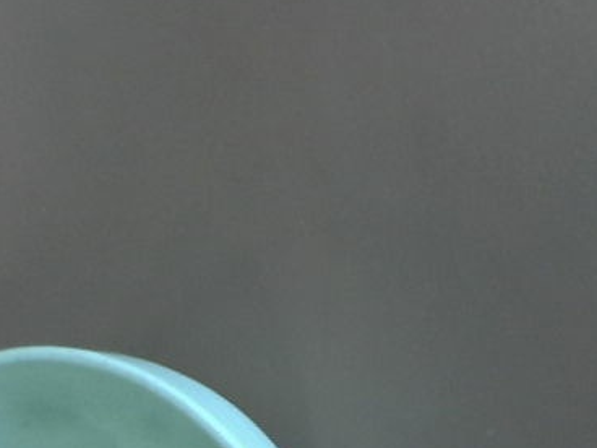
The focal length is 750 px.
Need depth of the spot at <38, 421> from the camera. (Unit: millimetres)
It's 219mm away.

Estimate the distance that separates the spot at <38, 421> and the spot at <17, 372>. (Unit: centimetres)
About 2.3cm, straight-line.

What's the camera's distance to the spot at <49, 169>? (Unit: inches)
Looks like 9.6in.

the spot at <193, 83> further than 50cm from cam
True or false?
false

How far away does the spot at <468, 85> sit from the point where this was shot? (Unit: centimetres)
It's about 20.3cm away.

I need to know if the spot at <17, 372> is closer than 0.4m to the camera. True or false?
true

